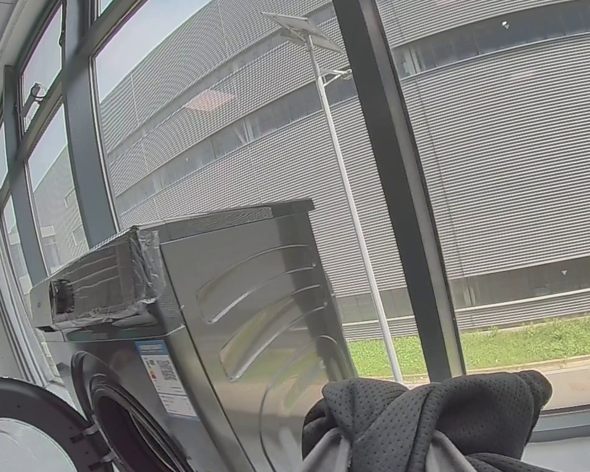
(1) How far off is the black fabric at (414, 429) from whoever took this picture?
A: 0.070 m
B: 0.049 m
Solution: A
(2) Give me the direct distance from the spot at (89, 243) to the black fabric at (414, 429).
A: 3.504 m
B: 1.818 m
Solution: B
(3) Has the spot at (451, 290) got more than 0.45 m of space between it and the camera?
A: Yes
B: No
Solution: A
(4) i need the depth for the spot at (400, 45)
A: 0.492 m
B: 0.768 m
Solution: B
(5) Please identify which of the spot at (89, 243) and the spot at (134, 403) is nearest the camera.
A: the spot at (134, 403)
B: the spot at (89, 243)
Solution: A
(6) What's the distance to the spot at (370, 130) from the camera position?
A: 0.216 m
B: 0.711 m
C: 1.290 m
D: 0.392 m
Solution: B
